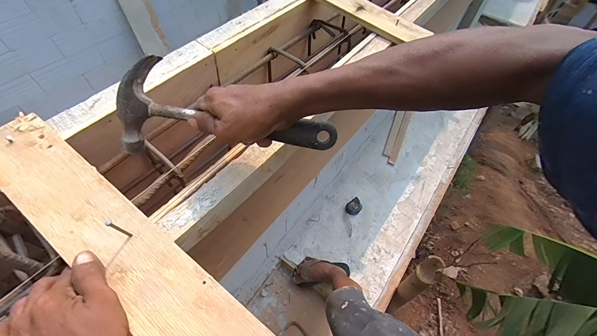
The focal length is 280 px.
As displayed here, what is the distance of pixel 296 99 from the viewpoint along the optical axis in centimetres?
26.4

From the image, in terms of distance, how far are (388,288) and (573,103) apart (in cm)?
107.5

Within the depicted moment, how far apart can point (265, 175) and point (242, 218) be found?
156mm

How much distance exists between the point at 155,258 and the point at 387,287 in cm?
104.9

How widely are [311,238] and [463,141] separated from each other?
101.9 cm

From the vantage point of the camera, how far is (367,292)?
1133mm

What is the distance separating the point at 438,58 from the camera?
0.782 feet

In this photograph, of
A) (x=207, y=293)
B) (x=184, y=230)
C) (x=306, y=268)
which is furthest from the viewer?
(x=306, y=268)

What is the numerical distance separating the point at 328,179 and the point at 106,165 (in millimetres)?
1071

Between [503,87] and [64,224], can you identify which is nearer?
[503,87]

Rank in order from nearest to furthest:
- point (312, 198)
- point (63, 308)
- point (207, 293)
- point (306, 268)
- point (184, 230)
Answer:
point (63, 308) → point (207, 293) → point (184, 230) → point (306, 268) → point (312, 198)

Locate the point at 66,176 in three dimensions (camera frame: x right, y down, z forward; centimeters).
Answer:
(-26.2, 1.0, 31.6)

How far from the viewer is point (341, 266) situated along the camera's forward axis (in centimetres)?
116.6

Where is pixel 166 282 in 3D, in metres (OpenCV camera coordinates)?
(-0.128, 0.111, 0.272)

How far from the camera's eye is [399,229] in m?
1.288

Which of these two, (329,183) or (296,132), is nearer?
(296,132)

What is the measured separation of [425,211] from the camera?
53.14 inches

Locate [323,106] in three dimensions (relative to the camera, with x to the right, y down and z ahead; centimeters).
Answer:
(2.5, -6.2, 28.3)

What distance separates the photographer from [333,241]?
4.088ft

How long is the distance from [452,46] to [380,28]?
37.2 cm

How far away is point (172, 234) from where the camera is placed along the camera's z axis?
31.2cm

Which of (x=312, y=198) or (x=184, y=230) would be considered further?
(x=312, y=198)

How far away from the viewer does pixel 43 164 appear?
32.0 cm
